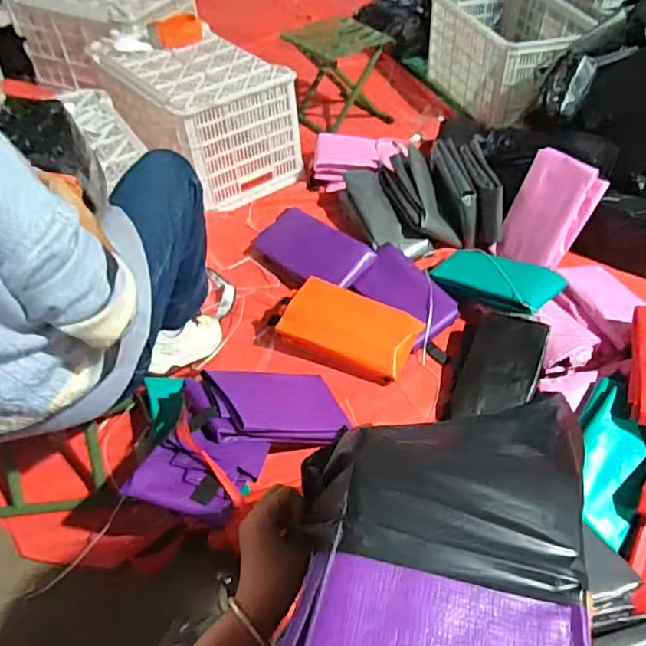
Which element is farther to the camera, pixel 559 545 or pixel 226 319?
pixel 226 319

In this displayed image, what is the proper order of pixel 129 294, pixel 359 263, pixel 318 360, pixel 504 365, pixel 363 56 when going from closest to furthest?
1. pixel 129 294
2. pixel 504 365
3. pixel 318 360
4. pixel 359 263
5. pixel 363 56

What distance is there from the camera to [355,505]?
347 millimetres

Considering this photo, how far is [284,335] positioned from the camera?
4.302ft

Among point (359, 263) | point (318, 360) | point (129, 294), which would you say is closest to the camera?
point (129, 294)

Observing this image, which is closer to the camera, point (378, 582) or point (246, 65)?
point (378, 582)

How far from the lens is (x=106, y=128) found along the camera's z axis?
1514 millimetres

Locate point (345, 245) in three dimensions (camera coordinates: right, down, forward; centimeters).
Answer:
(6.9, -19.5, 149.4)

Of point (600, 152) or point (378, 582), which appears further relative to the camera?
point (600, 152)

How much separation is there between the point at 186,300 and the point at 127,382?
324mm

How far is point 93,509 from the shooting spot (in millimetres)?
1091

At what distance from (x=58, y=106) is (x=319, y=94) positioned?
1.186 meters

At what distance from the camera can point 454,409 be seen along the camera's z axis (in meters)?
1.171

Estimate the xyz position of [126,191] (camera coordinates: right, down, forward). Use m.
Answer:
(-0.325, -0.213, 1.007)

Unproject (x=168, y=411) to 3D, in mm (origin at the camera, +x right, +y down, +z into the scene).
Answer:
(-307, 190, 1141)

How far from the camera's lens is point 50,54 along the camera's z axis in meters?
2.175

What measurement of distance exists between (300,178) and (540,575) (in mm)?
1670

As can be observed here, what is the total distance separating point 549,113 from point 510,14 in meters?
0.930

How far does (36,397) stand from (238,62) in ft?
4.354

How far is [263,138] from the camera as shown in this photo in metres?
1.736

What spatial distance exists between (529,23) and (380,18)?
24.88 inches

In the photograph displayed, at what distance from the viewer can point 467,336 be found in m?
1.320

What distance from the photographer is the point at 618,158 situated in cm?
159.5
